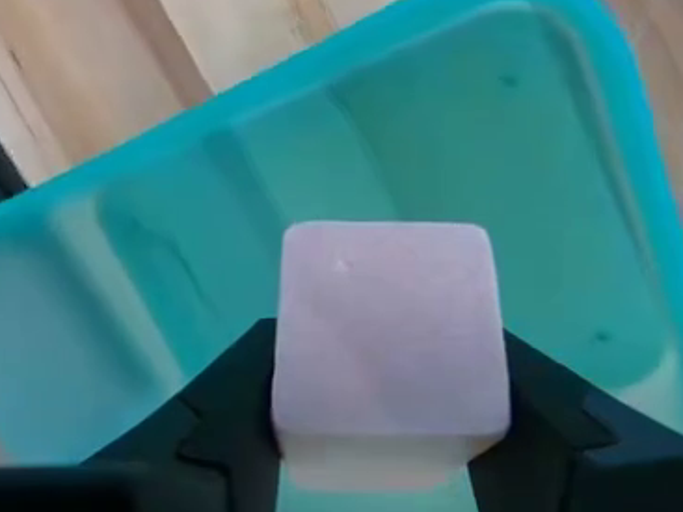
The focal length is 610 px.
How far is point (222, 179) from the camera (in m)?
0.189
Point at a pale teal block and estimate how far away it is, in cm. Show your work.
Pixel: (388, 332)
Opposite edges: (274, 356), (505, 356)
Size in pixels = 505 - 274 = 231 px
Physical size ≈ 3.0 cm
Distance = focal length · physical size / size in pixels = 610 · 3.0 / 231 = 7.9 cm
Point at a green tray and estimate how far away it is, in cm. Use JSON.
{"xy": [575, 330], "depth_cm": 16.4}
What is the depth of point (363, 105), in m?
0.160
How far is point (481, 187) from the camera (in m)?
0.157
